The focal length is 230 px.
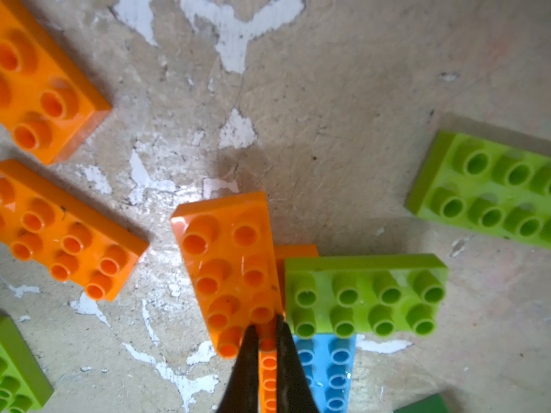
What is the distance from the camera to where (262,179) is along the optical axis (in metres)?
0.098

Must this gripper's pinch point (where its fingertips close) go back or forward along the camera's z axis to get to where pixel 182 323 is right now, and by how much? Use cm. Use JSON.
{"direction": "forward", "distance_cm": 3.1}

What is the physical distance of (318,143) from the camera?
0.093 metres

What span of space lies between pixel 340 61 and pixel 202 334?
0.461ft

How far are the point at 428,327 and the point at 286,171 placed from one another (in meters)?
0.085

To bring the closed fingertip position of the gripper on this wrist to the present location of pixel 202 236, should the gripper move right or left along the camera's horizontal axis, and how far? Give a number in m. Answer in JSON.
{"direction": "left", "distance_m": 0.019}

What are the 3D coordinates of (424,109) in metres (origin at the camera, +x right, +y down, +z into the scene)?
(0.055, -0.034, 0.090)

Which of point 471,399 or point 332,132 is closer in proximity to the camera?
point 332,132

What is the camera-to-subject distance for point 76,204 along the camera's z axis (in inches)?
3.79

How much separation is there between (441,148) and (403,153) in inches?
0.48

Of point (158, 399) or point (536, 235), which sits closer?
point (536, 235)

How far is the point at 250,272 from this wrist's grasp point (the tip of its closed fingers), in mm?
30

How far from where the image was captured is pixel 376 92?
8.7 centimetres

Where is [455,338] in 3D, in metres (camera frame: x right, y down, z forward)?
(0.100, 0.069, 0.135)

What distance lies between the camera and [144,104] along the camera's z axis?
0.085 m

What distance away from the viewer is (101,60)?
0.080 metres

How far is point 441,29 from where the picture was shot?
0.265ft

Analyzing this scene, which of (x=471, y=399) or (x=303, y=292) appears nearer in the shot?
(x=303, y=292)

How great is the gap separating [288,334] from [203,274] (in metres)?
0.038

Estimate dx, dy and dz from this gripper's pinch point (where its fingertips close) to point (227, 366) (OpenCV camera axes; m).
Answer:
(-0.026, 0.040, 0.045)

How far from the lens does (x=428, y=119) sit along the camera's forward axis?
9.1 cm

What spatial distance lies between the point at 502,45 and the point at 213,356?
0.185m

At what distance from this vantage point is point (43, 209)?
0.088 metres

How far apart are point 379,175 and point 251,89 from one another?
60 mm

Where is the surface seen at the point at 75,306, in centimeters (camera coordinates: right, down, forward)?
(-10.9, 5.1, 12.1)
